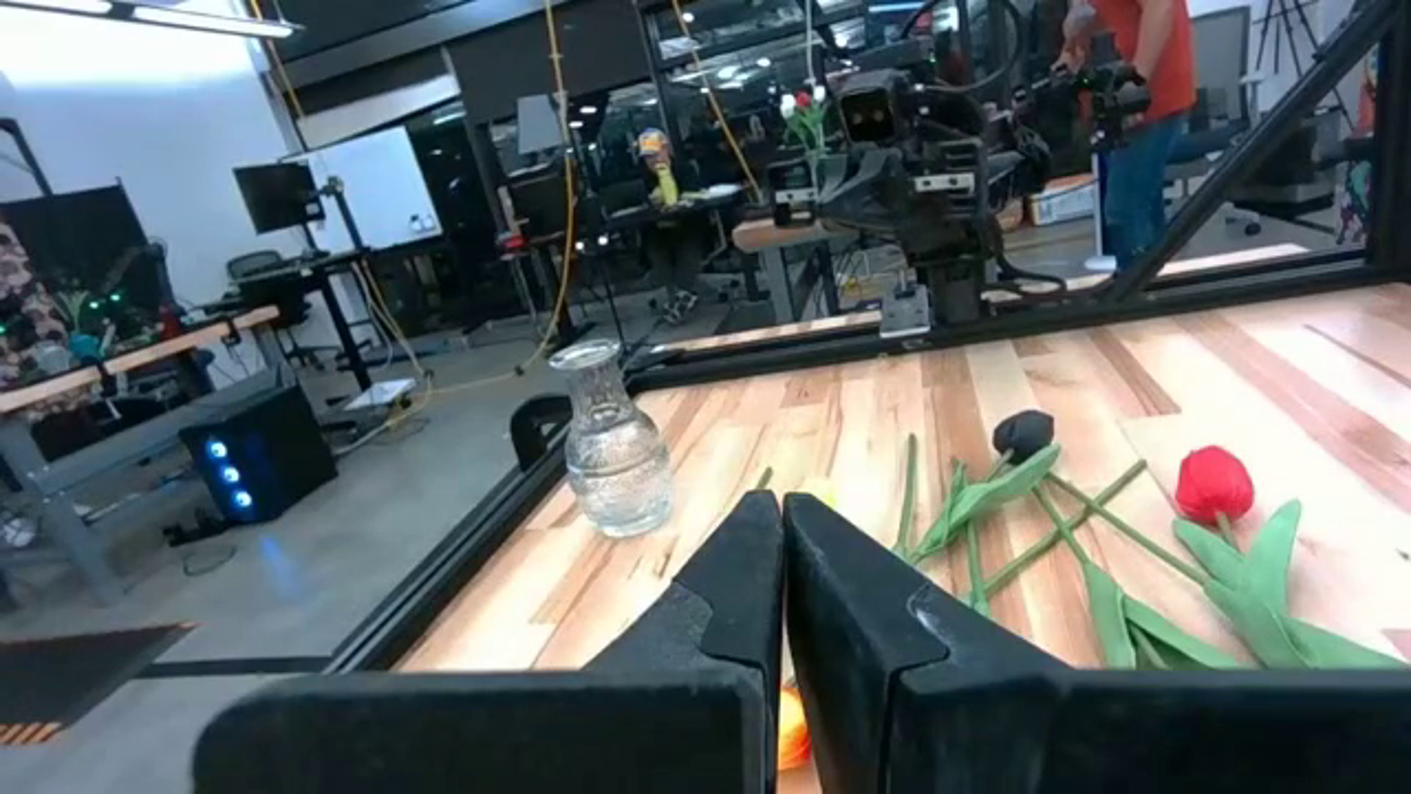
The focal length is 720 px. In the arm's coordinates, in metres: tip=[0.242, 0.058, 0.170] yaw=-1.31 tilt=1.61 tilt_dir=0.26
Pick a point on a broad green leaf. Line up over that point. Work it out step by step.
Broad green leaf: at (1271, 552)
Going straight down, the gripper lands: below the picture
Gap right in the picture ≈ 0.211 m
Gap up in the picture ≈ 0.187 m
Picture right, in the arm's axes = (cos(yaw), sin(yaw)) = (cos(-1.31), sin(-1.31)) = (0.258, -0.966)
Picture up, in the arm's axes = (-sin(yaw), cos(yaw)) = (0.966, 0.258)
Move = gap right · picture right + gap up · picture up = 0.211 · (0.258, -0.966) + 0.187 · (0.966, 0.258) = (0.235, -0.156) m
New position = tip + move = (0.242, 0.058) + (0.235, -0.156) = (0.477, -0.098) m
Distance to move = √(0.235² + (-0.156)²) = 0.282 m
Lined up to begin with (within 0.02 m)? 0.282 ≥ 0.02, so no
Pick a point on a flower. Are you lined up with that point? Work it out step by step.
Flower: at (1213, 486)
Going straight down, the gripper lands: below the picture
Gap right in the picture ≈ 0.220 m
Gap up in the picture ≈ 0.239 m
Picture right, in the arm's axes = (cos(yaw), sin(yaw)) = (cos(-1.31), sin(-1.31)) = (0.258, -0.966)
Picture up, in the arm's axes = (-sin(yaw), cos(yaw)) = (0.966, 0.258)
Move = gap right · picture right + gap up · picture up = 0.220 · (0.258, -0.966) + 0.239 · (0.966, 0.258) = (0.288, -0.151) m
New position = tip + move = (0.242, 0.058) + (0.288, -0.151) = (0.530, -0.093) m
Distance to move = √(0.288² + (-0.151)²) = 0.325 m
Lined up (within 0.02 m)? 0.325 ≥ 0.02, so no
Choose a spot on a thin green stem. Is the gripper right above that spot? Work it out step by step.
Thin green stem: at (1169, 559)
Going straight down, the gripper lands: below the picture
Gap right in the picture ≈ 0.182 m
Gap up in the picture ≈ 0.214 m
Picture right, in the arm's axes = (cos(yaw), sin(yaw)) = (cos(-1.31), sin(-1.31)) = (0.258, -0.966)
Picture up, in the arm's axes = (-sin(yaw), cos(yaw)) = (0.966, 0.258)
Move = gap right · picture right + gap up · picture up = 0.182 · (0.258, -0.966) + 0.214 · (0.966, 0.258) = (0.254, -0.121) m
New position = tip + move = (0.242, 0.058) + (0.254, -0.121) = (0.496, -0.063) m
Distance to move = √(0.254² + (-0.121)²) = 0.281 m
Lined up (within 0.02 m)? 0.281 ≥ 0.02, so no
